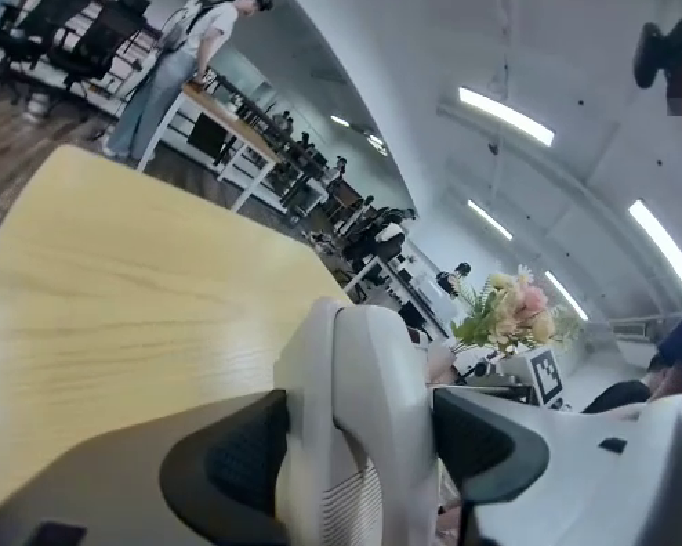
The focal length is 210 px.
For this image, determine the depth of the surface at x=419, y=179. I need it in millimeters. I'd say 4694 mm.
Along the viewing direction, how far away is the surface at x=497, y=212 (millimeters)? Estimated at 4225 mm.
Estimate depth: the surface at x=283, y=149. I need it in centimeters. I'd estimate 453.4 cm.
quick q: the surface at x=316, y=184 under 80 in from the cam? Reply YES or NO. NO
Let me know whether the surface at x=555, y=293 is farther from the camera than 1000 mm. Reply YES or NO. YES
